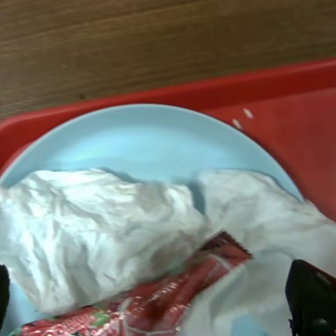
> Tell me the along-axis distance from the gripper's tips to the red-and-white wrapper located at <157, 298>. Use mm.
25 mm
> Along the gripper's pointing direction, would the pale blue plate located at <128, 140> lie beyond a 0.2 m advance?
no
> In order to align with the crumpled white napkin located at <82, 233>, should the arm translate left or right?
left
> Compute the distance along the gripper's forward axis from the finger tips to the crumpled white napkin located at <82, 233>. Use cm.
6.1 cm
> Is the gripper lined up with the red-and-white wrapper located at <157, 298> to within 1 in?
no
